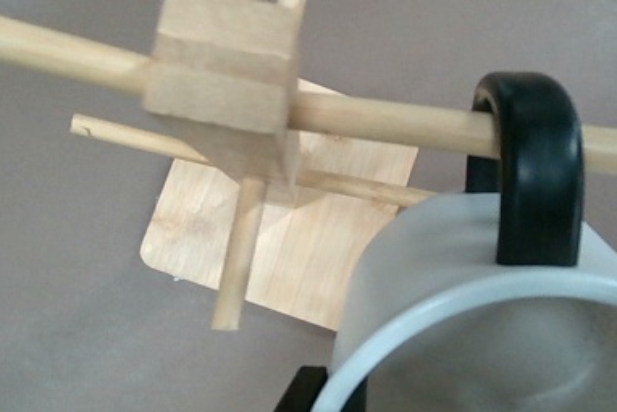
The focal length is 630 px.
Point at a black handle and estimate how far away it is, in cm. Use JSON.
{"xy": [540, 172], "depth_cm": 12.0}
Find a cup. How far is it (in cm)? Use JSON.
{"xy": [572, 374], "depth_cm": 19.9}
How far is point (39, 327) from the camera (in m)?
0.429
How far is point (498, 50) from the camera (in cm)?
48.2
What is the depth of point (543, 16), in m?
0.488
